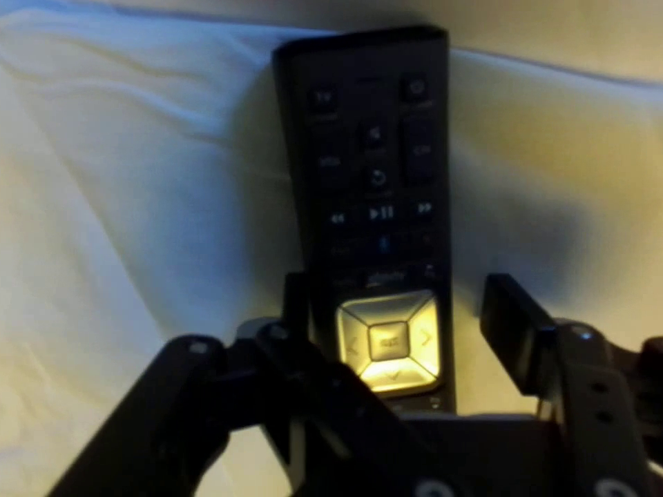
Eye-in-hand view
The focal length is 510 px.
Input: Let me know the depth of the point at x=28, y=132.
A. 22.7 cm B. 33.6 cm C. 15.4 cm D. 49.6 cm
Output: C. 15.4 cm
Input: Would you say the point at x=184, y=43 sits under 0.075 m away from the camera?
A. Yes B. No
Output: B. No
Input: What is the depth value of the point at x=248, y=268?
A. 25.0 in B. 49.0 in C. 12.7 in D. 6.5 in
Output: D. 6.5 in
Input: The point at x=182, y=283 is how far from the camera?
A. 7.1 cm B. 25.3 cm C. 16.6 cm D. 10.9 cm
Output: C. 16.6 cm
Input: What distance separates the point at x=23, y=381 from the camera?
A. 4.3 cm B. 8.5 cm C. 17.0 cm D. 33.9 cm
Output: C. 17.0 cm
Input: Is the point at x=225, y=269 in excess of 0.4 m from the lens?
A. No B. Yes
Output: A. No
